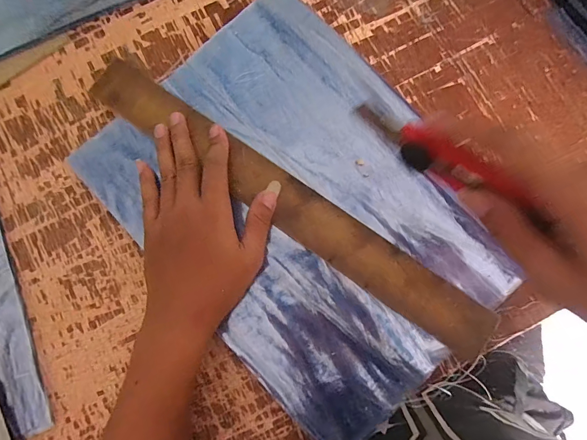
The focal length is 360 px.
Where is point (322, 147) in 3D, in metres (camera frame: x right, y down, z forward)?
(0.028, -0.070, 0.345)

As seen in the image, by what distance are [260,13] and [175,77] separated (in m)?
0.109

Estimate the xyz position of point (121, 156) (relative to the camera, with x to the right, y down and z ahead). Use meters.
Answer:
(-0.166, -0.061, 0.347)

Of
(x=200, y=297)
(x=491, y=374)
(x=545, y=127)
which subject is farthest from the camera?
(x=491, y=374)

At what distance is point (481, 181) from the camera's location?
20.7 cm

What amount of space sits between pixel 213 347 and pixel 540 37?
447 mm

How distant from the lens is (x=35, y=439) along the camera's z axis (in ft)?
1.040

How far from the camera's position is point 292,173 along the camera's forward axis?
13.40 inches

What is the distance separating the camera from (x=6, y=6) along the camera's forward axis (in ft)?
1.296

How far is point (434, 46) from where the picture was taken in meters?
0.372

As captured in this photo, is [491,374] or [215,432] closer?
[215,432]

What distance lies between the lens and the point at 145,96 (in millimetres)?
351

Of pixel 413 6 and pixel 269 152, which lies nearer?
pixel 269 152

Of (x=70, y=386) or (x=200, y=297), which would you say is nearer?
(x=200, y=297)

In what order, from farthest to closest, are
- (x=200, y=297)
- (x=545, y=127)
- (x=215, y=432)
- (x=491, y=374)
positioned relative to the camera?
(x=491, y=374)
(x=545, y=127)
(x=215, y=432)
(x=200, y=297)

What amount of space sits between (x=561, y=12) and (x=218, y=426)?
1.722 ft

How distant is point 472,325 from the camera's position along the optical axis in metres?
0.306

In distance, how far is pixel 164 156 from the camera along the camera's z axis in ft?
1.087

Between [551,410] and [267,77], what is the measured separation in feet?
1.815

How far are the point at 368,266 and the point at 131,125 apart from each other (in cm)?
26.6

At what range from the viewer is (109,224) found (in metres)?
0.350

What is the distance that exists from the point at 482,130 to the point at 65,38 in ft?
1.380

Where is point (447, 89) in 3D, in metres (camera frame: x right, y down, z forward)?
(0.156, -0.132, 0.364)
